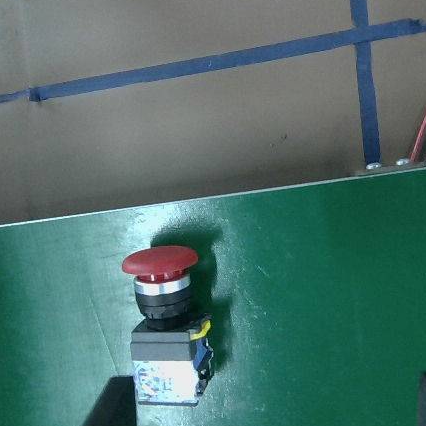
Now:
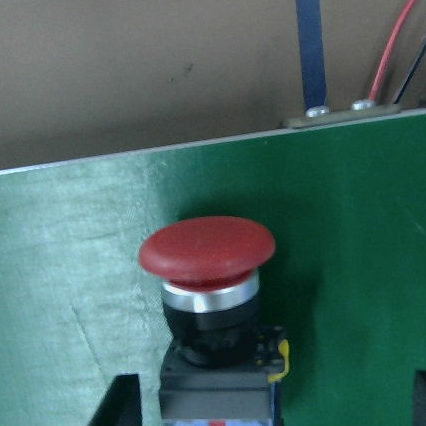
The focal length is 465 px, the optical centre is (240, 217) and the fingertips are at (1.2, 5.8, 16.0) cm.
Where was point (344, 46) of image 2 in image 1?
[393, 123]
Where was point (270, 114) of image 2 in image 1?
[340, 168]
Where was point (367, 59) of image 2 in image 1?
[409, 131]
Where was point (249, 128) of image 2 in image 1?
[323, 177]
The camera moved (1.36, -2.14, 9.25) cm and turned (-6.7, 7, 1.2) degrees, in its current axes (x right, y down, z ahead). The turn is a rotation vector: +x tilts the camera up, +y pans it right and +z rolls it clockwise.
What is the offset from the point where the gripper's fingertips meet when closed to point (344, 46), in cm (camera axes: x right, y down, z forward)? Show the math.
Same point in image 1: (393, 123)
Lens distortion: small
Corrected for the turn = (393, 123) rotated by (6.7, -7, -1.2) degrees = (333, 66)
Disparity in y = 66 − 46 = 20 px
Pixels from centre = 66 − 217 = -151 px
Depth = (focal length × move down − pixels from centre × move ahead) / disparity = (465 × (-2.14) − (-151) × 9.25) / 20 = (-995.1 − (-1396.75)) / 20 = 401.65 / 20 = 20.1 cm
Right of the camera = (x − centre x) × depth / focal length = (344 − 240) × 20.1 / 465 = 4.5 cm
Down from the camera = (y − centre y) × depth / focal length = (46 − 217) × 20.1 / 465 = -7.4 cm
From the fingertips = (right, down, depth) − fingertips = (4.5, -7.4, 20.1) − (1.2, 5.8, 16.0) = (3.3, -13.2, 4.1) cm
Would closing now pinch that exact spot? no
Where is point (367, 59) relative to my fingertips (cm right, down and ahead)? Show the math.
Same point in image 1: (409, 131)
Lens distortion: small
Corrected for the turn = (409, 131) rotated by (6.7, -7, -1.2) degrees = (349, 74)
Disparity in x = 349 − 367 = -18 px
Pixels from centre = 349 − 240 = 109 px
Depth = (focal length × move right − pixels from centre × move ahead) / disparity = (465 × 1.36 − 109 × 9.25) / (-18) = (632.4 − 1008.25) / (-18) = -375.85 / (-18) = 20.9 cm
Right of the camera = (x − centre x) × depth / focal length = (367 − 240) × 20.9 / 465 = 5.7 cm
Down from the camera = (y − centre y) × depth / focal length = (59 − 217) × 20.9 / 465 = -7.1 cm
From the fingertips = (right, down, depth) − fingertips = (5.7, -7.1, 20.9) − (1.2, 5.8, 16.0) = (4.5, -12.9, 4.9) cm
Would closing now pinch that exact spot? no
